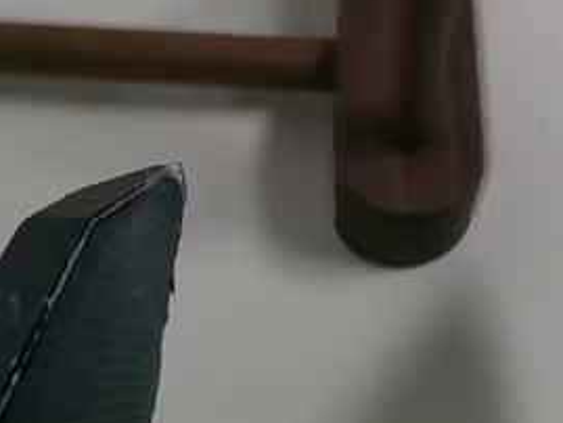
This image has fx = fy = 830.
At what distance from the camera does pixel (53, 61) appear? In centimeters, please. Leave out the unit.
15.0

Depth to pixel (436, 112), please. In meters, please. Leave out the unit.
0.129

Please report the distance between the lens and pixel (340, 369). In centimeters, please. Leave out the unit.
12.6

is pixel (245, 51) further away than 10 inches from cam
no

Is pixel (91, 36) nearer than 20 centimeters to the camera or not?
yes

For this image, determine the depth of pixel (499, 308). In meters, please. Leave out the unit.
0.129

